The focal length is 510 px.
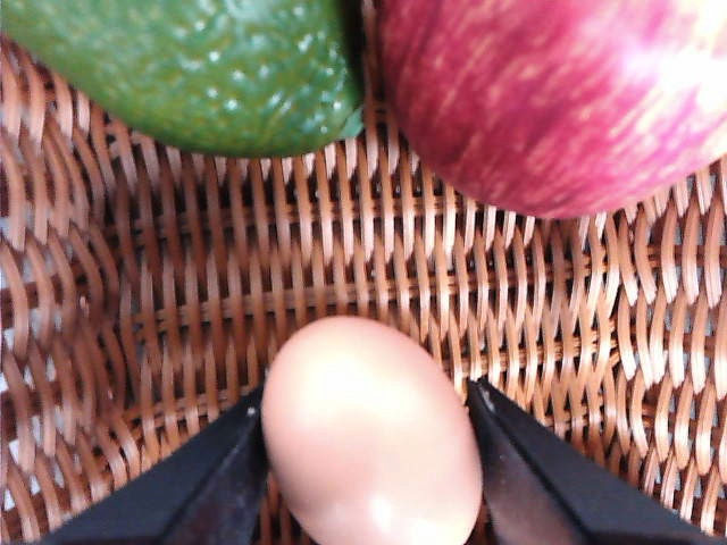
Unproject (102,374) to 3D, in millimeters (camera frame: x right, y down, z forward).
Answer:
(-64, 24, 120)

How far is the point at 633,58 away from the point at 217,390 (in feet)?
0.374

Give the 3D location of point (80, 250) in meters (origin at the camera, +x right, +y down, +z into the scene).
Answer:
(-0.066, -0.005, 0.115)

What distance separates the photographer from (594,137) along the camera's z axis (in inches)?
2.73

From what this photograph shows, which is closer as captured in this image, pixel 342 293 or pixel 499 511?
pixel 499 511

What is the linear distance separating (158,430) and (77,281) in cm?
4.3

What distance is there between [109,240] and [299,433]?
0.066 m

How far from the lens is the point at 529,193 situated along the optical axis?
8.7 cm

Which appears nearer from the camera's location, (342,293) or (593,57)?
(593,57)

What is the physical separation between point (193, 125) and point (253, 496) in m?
0.072

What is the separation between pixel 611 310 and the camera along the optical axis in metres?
0.142

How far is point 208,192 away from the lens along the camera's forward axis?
4.88 inches

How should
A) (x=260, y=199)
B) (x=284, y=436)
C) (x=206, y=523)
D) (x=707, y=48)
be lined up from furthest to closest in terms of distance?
1. (x=260, y=199)
2. (x=284, y=436)
3. (x=206, y=523)
4. (x=707, y=48)

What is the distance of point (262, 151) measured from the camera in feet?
0.316

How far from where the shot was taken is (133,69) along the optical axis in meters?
0.077

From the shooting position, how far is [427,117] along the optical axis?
0.278 ft

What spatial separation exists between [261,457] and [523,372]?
7.5 centimetres

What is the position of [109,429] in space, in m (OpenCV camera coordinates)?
(-0.064, 0.037, 0.123)

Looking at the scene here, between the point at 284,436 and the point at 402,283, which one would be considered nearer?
the point at 284,436

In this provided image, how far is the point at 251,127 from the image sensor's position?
89 millimetres

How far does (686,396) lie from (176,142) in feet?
0.425

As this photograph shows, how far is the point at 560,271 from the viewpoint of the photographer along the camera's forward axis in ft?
0.453

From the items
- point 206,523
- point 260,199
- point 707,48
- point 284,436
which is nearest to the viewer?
point 707,48
